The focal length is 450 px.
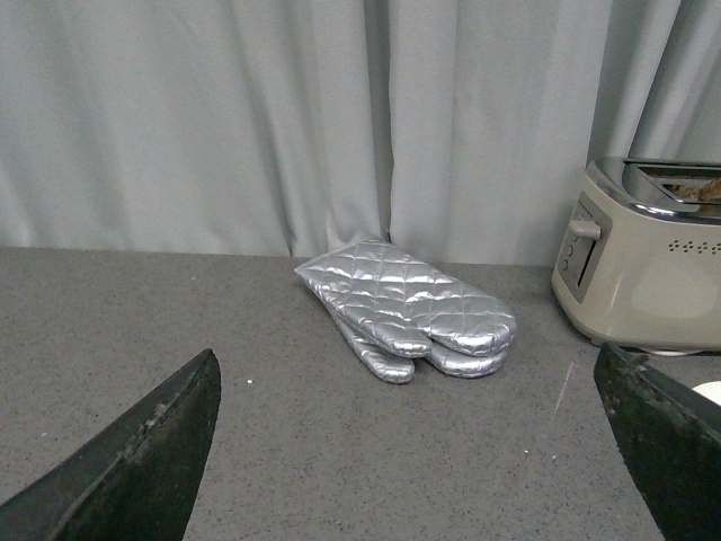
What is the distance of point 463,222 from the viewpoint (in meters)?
0.659

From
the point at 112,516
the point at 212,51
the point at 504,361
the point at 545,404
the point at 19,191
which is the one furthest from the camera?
the point at 19,191

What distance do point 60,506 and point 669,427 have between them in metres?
0.095

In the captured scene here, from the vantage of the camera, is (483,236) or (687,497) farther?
(483,236)

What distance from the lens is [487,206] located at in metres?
0.641

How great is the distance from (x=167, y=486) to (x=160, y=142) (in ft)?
2.017

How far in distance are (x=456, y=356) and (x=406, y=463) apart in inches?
5.26

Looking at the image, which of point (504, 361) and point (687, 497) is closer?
point (687, 497)

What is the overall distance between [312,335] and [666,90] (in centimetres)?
53.3

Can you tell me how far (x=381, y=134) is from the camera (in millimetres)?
594

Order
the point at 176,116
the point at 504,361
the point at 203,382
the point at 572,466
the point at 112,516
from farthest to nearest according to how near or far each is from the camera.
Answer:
1. the point at 176,116
2. the point at 504,361
3. the point at 572,466
4. the point at 203,382
5. the point at 112,516

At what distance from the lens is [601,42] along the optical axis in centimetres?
51.0

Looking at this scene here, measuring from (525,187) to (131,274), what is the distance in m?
0.570

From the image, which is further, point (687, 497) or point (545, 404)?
point (545, 404)

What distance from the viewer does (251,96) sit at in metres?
0.570

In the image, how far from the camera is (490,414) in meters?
0.449

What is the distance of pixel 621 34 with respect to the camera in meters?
0.528

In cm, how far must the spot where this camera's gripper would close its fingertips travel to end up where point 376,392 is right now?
38.2

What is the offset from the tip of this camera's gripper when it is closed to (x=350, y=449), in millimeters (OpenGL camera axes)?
(-19, -138, -307)

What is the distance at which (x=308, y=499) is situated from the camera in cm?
36.6

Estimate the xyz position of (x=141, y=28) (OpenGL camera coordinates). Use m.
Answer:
(-0.258, 0.293, -0.525)

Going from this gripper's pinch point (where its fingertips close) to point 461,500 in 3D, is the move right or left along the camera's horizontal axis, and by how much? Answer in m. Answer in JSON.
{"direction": "right", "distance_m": 0.073}

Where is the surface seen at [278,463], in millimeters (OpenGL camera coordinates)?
(-72, -164, -394)

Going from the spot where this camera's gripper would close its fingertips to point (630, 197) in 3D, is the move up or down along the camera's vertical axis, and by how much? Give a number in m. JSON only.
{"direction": "up", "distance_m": 0.099}

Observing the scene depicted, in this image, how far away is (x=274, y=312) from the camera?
578mm

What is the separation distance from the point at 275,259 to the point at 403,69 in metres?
0.328

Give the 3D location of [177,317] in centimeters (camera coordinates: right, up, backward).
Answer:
(-23.0, -5.0, -56.4)
